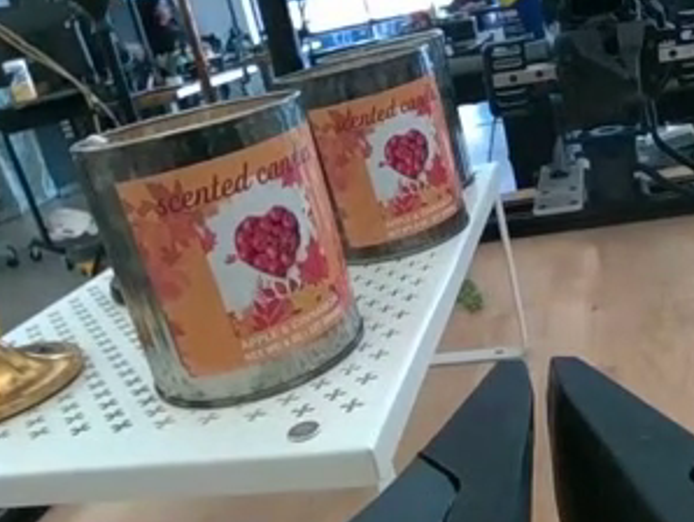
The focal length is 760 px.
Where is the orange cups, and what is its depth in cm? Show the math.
Pixel: (234, 245)
Edges: (117, 286), (335, 219)
Apparent span = √((335 − 117)² + (286 − 219)²) = 228 px
Real span ≈ 7.1 cm
Distance = focal length × real span / apparent span = 760 × 7.1 / 228 = 23.7 cm
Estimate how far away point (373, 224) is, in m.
0.34
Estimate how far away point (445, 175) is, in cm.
35.5
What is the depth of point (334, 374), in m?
0.25
